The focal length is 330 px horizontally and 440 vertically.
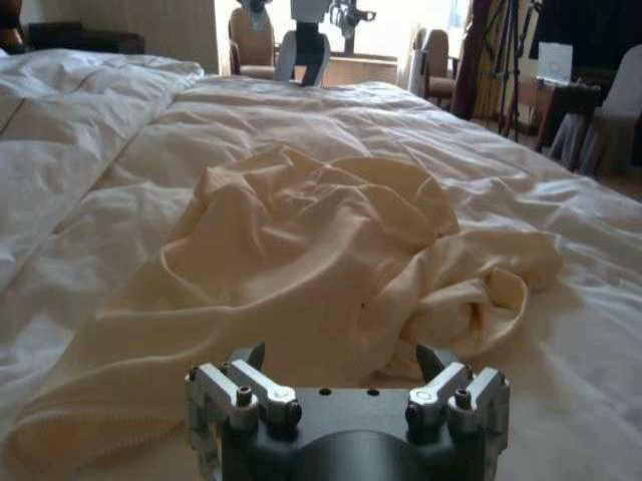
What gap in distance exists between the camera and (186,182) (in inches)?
23.94

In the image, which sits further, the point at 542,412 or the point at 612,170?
the point at 612,170

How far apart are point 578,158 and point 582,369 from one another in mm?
3972

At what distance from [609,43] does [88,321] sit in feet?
15.783

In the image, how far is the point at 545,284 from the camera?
16.63 inches

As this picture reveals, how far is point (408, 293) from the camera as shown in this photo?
0.317 metres

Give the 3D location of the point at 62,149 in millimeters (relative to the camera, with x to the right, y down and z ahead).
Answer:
(-434, -117, 534)

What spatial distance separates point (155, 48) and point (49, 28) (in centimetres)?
84.7

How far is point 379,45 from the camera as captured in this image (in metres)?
4.700

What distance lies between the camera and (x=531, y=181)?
705mm

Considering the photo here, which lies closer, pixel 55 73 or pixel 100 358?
pixel 100 358

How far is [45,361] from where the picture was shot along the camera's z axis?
295 millimetres

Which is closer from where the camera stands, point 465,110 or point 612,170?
point 465,110

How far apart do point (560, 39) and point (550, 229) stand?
418.4cm

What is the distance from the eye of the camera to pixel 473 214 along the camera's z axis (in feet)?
1.853

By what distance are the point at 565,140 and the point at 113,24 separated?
458.9 cm

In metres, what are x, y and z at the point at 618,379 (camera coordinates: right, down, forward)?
(0.270, 0.093, 0.298)

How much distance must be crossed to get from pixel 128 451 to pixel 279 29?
4.041 meters

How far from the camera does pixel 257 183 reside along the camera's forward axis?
0.455 m

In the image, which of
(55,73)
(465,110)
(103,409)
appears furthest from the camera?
(465,110)

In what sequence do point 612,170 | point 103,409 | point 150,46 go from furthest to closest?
point 612,170 → point 150,46 → point 103,409

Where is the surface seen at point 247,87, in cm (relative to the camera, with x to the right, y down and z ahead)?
(-32.5, -48.9, 135.0)

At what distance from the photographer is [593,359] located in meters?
0.318
